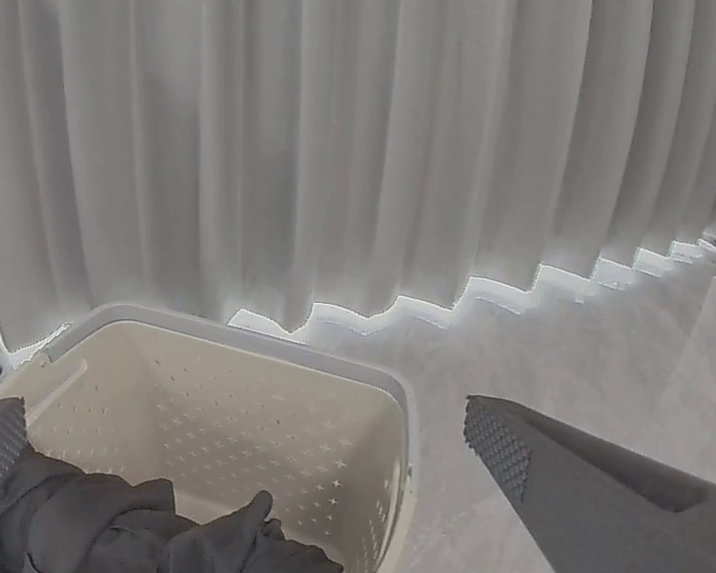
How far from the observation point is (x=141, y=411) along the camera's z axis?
23.79 inches

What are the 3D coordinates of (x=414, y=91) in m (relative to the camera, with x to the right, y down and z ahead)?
(0.119, -0.366, 0.870)

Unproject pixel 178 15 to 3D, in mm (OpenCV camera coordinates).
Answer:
(-287, -444, 656)

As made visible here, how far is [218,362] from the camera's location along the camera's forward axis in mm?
546

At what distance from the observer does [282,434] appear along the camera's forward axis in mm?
583

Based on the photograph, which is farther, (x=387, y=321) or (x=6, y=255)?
(x=387, y=321)

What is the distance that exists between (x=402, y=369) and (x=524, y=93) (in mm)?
659

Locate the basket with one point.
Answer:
(226, 413)

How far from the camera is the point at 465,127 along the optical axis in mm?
964

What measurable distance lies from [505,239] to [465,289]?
171 mm

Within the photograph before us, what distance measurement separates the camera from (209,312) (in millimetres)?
973

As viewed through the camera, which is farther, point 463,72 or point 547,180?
point 547,180

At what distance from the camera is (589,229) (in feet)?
4.157

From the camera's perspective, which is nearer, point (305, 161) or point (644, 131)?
point (305, 161)

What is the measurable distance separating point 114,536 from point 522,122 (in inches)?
42.47

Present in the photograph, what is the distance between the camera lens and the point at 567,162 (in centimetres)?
115.8

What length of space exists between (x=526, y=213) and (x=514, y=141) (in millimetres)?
184

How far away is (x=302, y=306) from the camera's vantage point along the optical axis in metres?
1.035
